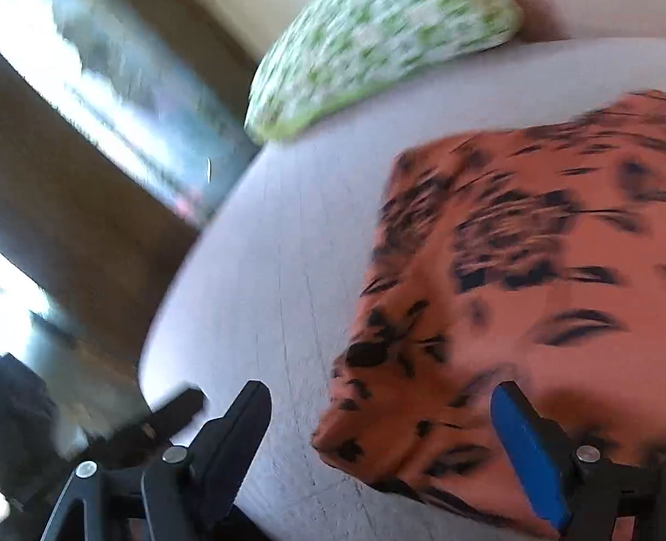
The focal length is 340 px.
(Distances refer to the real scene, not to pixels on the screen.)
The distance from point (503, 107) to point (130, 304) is ninety-four centimetres.
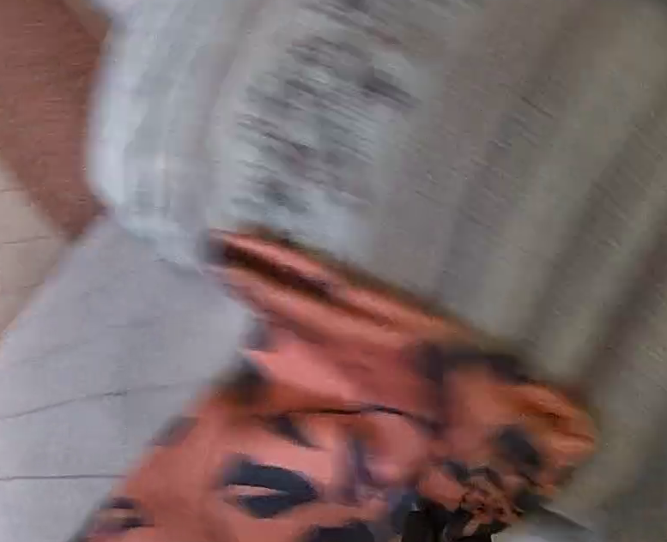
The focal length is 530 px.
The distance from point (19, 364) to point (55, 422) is seven centimetres.
